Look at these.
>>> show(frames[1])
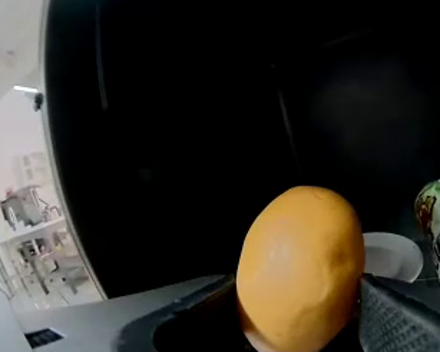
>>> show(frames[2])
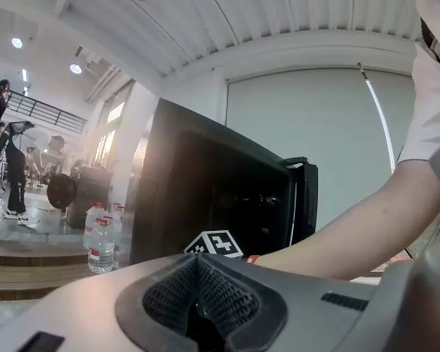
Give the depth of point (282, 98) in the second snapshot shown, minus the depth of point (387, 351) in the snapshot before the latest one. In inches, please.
61.9 inches

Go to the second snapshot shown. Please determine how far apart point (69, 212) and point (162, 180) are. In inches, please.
approx. 91.7 inches

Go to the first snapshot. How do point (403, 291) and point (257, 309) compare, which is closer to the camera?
point (403, 291)

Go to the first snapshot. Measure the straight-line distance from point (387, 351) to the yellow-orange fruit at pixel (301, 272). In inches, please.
approx. 1.9 inches

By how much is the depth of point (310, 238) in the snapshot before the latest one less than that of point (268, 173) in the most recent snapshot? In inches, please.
10.6 inches

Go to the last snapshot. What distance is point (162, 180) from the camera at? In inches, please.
approx. 6.4 inches

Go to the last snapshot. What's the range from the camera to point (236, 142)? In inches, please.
approx. 10.0 inches

